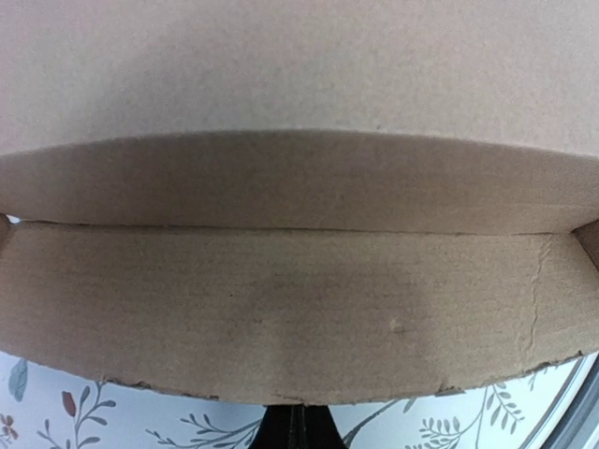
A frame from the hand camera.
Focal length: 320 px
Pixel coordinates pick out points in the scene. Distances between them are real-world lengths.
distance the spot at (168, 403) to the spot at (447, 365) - 4 inches
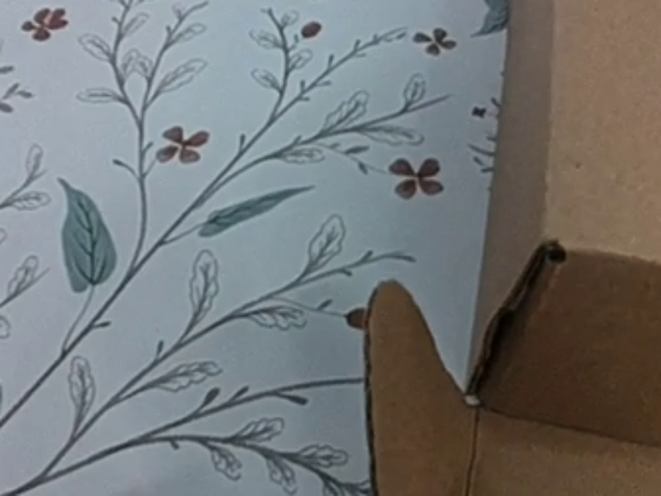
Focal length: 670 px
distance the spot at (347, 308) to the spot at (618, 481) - 3 inches
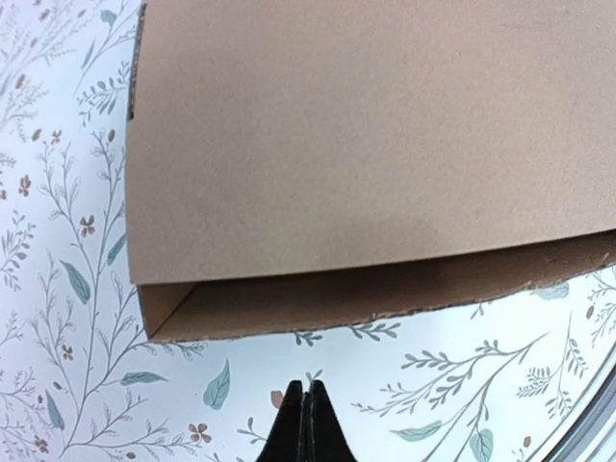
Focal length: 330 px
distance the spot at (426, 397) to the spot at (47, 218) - 10 inches
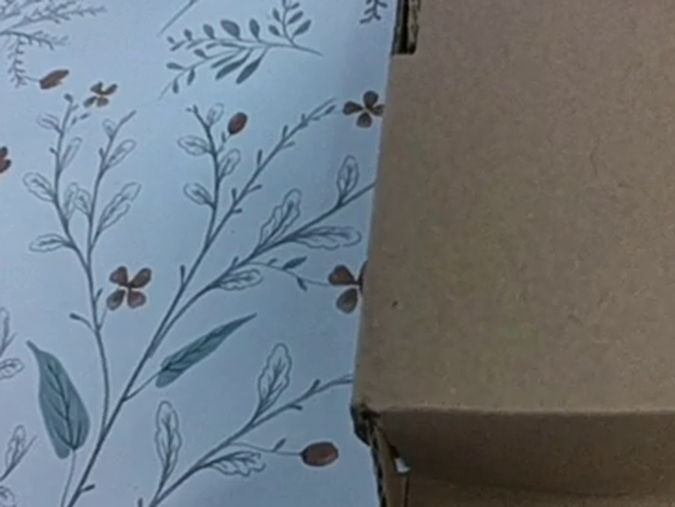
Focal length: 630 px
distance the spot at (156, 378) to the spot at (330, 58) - 4 inches
